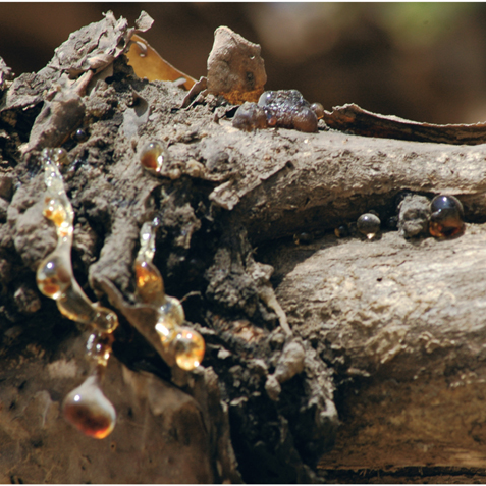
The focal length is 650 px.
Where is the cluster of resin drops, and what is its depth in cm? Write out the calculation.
Position in the image: (100, 316)
Endpoints: (55, 149), (114, 426)
Span in pixels = √((114 - 55)² + (426 - 149)²) = 283 px
True span ≈ 4.8 cm
Distance = focal length × true span / span in pixels = 650 × 4.8 / 283 = 11.0 cm
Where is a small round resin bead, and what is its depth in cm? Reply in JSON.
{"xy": [90, 410], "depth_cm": 10.7}
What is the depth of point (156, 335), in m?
0.11
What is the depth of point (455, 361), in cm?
11.5
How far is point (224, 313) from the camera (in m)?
0.12
